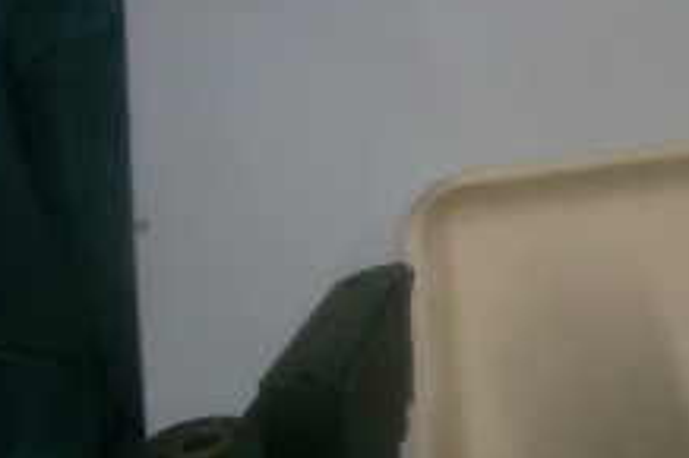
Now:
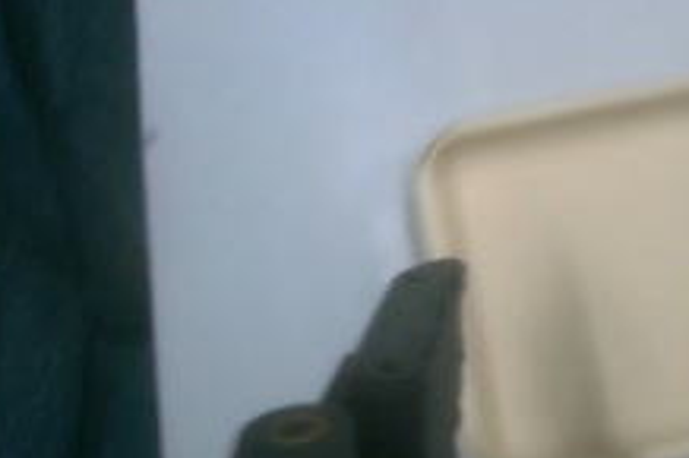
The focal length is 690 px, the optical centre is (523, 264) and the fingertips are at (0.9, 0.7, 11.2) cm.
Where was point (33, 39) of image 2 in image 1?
[45, 139]
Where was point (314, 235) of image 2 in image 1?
[301, 307]
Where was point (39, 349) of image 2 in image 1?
[52, 450]
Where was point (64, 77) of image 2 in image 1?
[76, 173]
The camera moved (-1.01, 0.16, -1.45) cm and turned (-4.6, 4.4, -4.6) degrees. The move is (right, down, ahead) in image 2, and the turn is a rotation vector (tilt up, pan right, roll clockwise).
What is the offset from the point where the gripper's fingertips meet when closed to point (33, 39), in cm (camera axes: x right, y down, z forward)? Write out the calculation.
Match in image 1: (45, 139)
Lens distortion: small
With the camera's turn undone = (45, 139) rotated by (4.6, -4.4, 4.6) degrees = (-34, 28)
Shift in x = -34 - 33 = -67 px
Pixels from centre = -34 - 523 = -557 px
Depth = (focal length · move right - pixels from centre · move ahead) / shift = (690 · (-1.01) - (-557) · (-1.45)) / (-67) = (-696.9 - 807.65) / (-67) = -1504.55 / (-67) = 22.5 cm
Right of the camera ≈ -16.2 cm
Down from the camera ≈ -7.4 cm
Offset = (right, down, depth) - fingertips = (-16.2, -7.4, 22.5) - (0.9, 0.7, 11.2) = (-17.1, -8.1, 11.3) cm
Between the fingers? no
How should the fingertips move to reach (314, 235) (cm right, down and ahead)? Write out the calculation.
Match in image 1: (301, 307)
Lens distortion: small
With the camera's turn undone = (301, 307) rotated by (4.6, -4.4, 4.6) degrees = (241, 231)
Shift in x = 241 - 314 = -73 px
Pixels from centre = 241 - 523 = -282 px
Depth = (focal length · move right - pixels from centre · move ahead) / shift = (690 · (-1.01) - (-282) · (-1.45)) / (-73) = (-696.9 - 408.9) / (-73) = -1105.8 / (-73) = 15.1 cm
Right of the camera = (x - centre x) · depth / focal length = (314 - 523) · 15.1 / 690 = -4.6 cm
Down from the camera = (y - centre y) · depth / focal length = (235 - 264) · 15.1 / 690 = -0.6 cm
Offset = (right, down, depth) - fingertips = (-4.6, -0.6, 15.1) - (0.9, 0.7, 11.2) = (-5.5, -1.3, 3.9) cm
Between the fingers? no
